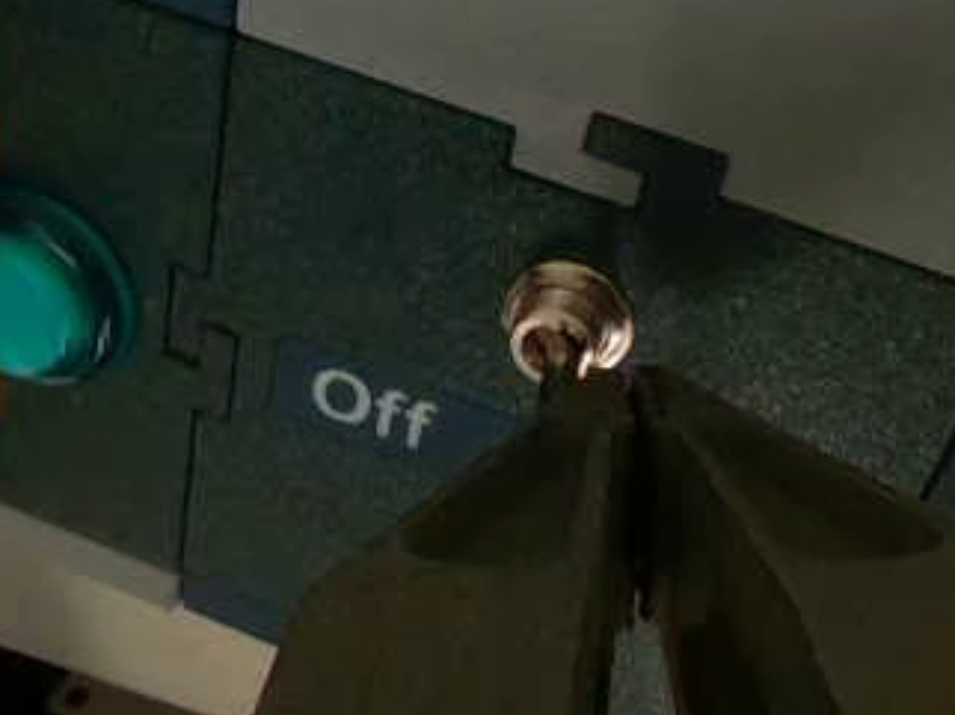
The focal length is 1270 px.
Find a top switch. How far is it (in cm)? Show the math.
Position in the image: (567, 327)
Edge pixels: (502, 323), (632, 314)
Apparent span = √((632 - 502)² + (323 - 314)²) = 130 px
Actual span ≈ 1.6 cm
Distance from the camera = focal length × actual span / apparent span = 1270 × 1.6 / 130 = 15.6 cm
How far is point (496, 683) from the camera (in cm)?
7.4
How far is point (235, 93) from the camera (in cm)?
16.0
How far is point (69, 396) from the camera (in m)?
0.194
